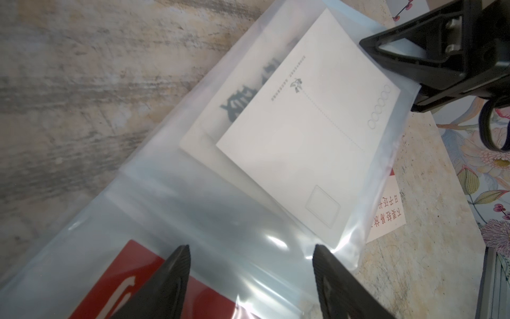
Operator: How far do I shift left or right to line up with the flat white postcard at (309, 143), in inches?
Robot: About 1.6 in to the right.
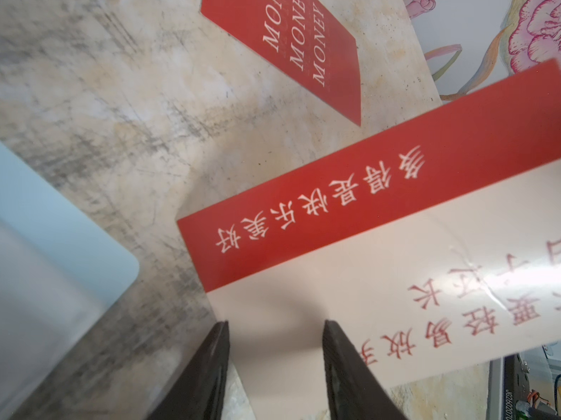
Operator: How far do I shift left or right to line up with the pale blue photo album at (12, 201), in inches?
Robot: About 3.0 in to the left.
